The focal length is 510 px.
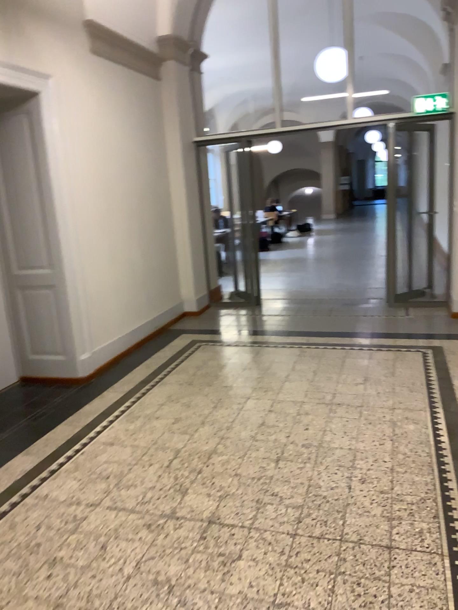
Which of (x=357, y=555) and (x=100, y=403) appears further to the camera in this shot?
(x=100, y=403)

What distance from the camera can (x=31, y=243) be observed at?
14.0 ft

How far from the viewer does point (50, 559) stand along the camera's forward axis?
7.19ft

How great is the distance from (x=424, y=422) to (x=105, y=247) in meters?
3.09

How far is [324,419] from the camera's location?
334 centimetres

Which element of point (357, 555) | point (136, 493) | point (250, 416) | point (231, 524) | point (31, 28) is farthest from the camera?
point (31, 28)

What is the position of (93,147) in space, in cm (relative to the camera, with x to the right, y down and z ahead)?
(-120, -134, 452)

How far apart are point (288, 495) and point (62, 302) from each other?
102 inches

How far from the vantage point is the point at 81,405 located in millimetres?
3867

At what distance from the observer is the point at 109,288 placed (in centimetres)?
481

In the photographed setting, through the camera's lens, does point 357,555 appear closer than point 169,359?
Yes

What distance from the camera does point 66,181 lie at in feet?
13.8

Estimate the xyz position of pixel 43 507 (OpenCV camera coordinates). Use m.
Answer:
(-0.93, 1.06, 2.57)

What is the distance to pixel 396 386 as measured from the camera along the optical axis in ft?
12.4

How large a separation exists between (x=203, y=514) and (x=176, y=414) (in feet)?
3.85

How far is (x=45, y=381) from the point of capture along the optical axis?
446 centimetres

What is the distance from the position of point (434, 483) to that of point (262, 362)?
2.12m

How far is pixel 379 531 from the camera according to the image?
2221mm

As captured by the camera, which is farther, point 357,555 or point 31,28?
point 31,28

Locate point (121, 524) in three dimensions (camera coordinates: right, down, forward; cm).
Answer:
(-50, 106, 240)

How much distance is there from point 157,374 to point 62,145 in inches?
80.9

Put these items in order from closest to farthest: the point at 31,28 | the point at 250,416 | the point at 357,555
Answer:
the point at 357,555 < the point at 250,416 < the point at 31,28

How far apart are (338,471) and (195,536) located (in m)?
0.86
